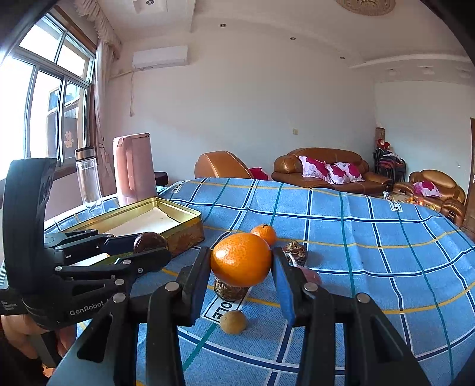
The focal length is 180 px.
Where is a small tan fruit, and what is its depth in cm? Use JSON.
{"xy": [233, 322], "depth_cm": 15.1}
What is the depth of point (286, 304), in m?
0.073
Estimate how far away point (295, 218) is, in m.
0.387
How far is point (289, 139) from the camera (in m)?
2.764
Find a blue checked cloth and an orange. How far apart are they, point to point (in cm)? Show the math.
Blue checked cloth: pixel (358, 255), depth ≈ 25.5 cm
Orange: pixel (241, 259), depth ≈ 10.2 cm
Gap across the image ≈ 21.0 cm
Depth gap = 25.5 - 10.2 = 15.3 cm
Total distance = sqrt(gap across the image^2 + depth gap^2) = sqrt(21.0^2 + 15.3^2) = 26.0 cm
